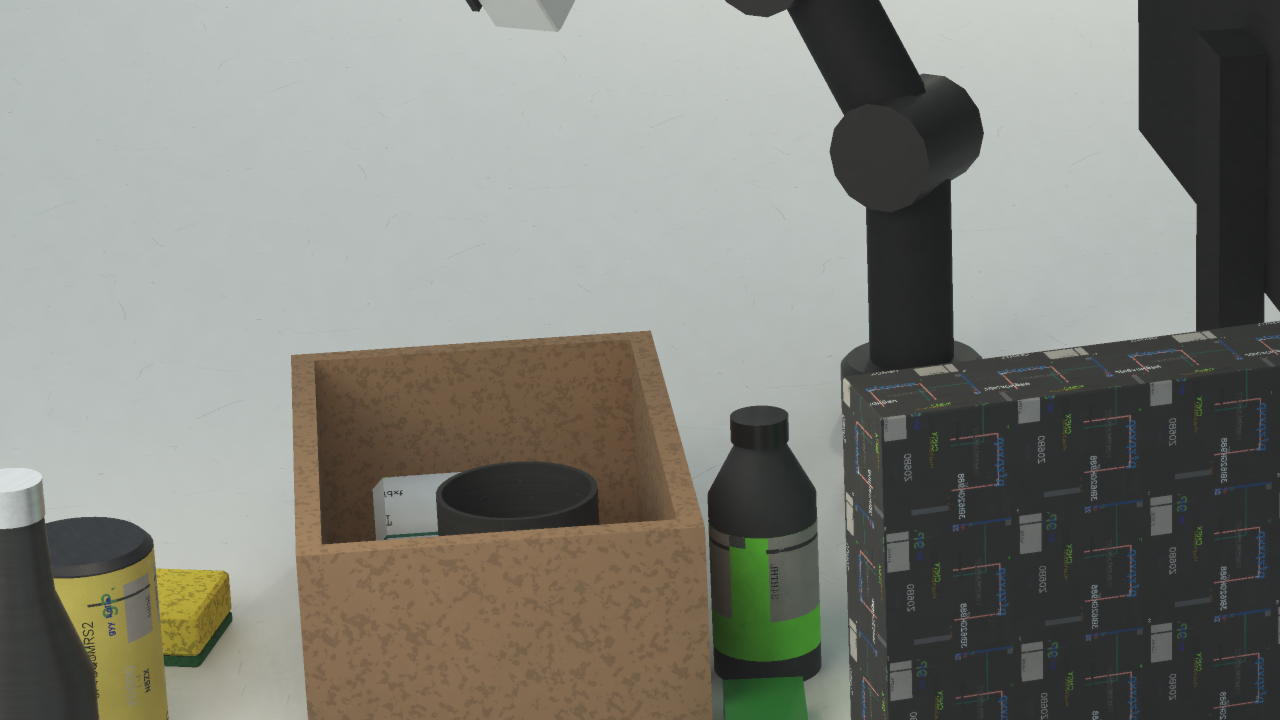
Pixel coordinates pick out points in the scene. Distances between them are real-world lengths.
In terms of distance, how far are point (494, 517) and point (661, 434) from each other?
98 millimetres

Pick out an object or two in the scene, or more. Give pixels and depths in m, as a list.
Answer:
- bottle (764, 554): 2.138 m

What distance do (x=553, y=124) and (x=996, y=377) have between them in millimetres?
1446

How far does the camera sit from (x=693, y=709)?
208.5 centimetres

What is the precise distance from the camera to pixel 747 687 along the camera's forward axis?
6.918 feet

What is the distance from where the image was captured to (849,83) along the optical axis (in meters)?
2.464

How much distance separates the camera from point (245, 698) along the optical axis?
7.148 feet

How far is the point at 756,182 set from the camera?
3.003 m

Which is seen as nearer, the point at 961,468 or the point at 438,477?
the point at 961,468

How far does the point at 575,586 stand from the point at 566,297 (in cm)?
73.4

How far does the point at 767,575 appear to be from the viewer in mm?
2142

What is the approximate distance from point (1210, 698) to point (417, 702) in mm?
453

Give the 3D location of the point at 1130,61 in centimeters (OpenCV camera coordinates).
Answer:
(38.1, -23.2, 326.4)

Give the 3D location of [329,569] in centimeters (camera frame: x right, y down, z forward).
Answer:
(-15.1, 10.2, 204.4)

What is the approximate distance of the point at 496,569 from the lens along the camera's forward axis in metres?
2.052

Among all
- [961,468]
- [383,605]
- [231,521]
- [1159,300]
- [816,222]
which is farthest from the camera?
[816,222]

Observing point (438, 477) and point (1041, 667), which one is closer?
point (1041, 667)

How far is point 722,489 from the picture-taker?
214.3cm
